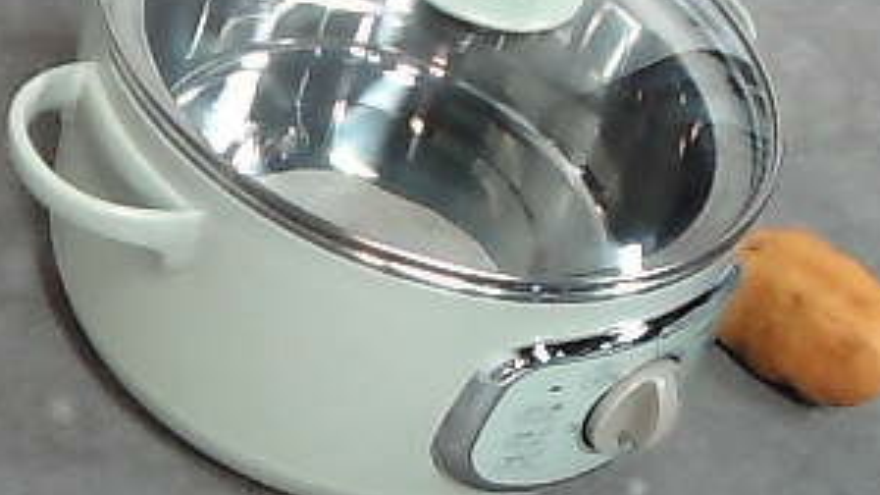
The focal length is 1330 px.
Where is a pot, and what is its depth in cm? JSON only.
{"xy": [407, 178], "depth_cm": 57.1}
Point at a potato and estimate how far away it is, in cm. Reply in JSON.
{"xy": [813, 319], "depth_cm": 54.4}
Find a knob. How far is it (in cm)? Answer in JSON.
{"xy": [637, 413], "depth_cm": 42.3}
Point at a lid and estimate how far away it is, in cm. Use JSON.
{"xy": [604, 128], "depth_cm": 53.6}
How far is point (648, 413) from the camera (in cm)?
42.2
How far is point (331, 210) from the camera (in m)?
0.56
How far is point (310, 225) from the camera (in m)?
0.37
